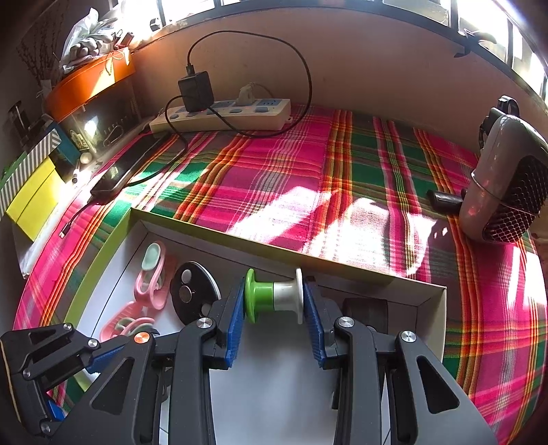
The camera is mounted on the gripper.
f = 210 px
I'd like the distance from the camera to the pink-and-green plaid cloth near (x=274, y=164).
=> 23 cm
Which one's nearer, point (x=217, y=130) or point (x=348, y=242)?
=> point (x=348, y=242)
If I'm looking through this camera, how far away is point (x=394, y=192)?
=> 19 cm
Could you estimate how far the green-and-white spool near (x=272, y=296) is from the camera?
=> 11 cm
